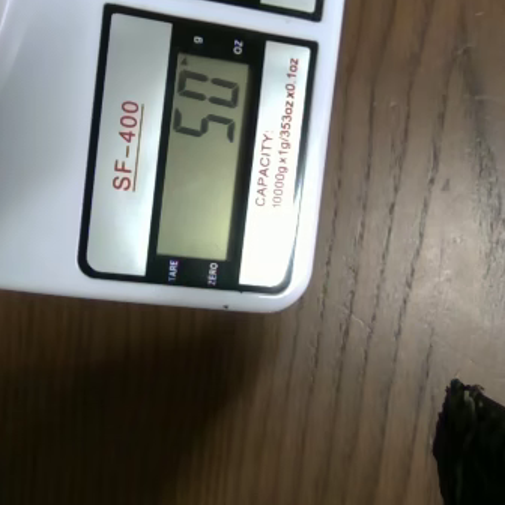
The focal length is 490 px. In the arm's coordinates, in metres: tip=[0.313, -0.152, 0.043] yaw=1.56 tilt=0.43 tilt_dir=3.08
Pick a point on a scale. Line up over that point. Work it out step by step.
Scale: at (32, 133)
Spot straight below the gripper: (206, 352)
Offset right in the picture ≈ -0.044 m
Offset up in the picture ≈ 0.061 m
Picture right, in the arm's axes = (cos(yaw), sin(yaw)) = (cos(1.56), sin(1.56)) = (0.011, 1.000)
Picture up, in the arm's axes = (-sin(yaw), cos(yaw)) = (-1.000, 0.011)
Move = offset right × picture right + offset up × picture up = -0.044 × (0.011, 1.000) + 0.061 × (-1.000, 0.011) = (-0.061, -0.043) m
Goal = tip + move = (0.313, -0.152) + (-0.061, -0.043) = (0.252, -0.195) m
Length of the move = √((-0.061)² + (-0.043)²) = 0.075 m
Already lined up (within 0.02 m)? 0.075 ≥ 0.02, so no
